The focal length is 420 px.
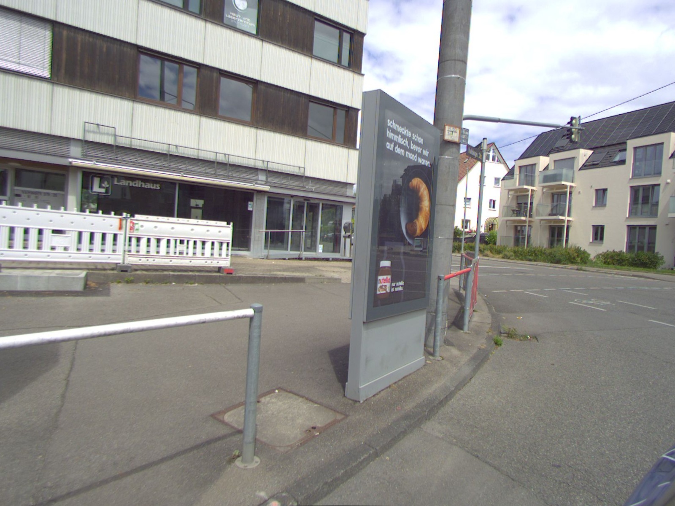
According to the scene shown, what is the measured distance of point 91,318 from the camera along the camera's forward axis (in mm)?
5532

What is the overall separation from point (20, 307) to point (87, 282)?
1.82 m

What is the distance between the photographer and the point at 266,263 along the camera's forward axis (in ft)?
40.4

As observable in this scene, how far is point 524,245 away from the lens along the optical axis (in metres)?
33.6

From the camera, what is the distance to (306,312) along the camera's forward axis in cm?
679

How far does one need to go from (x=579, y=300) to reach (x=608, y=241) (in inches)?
1024

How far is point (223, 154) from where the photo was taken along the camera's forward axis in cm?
1425

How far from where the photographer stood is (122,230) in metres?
8.39

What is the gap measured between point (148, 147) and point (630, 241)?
106 ft

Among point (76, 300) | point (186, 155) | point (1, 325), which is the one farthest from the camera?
point (186, 155)

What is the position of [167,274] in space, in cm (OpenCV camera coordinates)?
(-345, 42, 851)

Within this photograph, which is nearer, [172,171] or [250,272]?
[250,272]

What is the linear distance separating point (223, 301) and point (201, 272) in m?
1.89

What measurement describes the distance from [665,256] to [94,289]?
105 ft

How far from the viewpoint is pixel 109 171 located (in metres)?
12.5

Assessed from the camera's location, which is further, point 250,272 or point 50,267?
point 250,272

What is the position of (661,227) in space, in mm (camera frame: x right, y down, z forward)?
(22120, -1710, 28462)

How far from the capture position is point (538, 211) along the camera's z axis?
37.7m

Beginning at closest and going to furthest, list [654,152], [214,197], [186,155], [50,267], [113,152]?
[50,267] < [113,152] < [186,155] < [214,197] < [654,152]

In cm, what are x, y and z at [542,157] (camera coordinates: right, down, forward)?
(1843, -823, 3752)

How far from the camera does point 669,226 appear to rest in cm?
2804

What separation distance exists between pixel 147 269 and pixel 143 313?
10.2 feet

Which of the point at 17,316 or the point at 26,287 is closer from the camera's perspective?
the point at 17,316
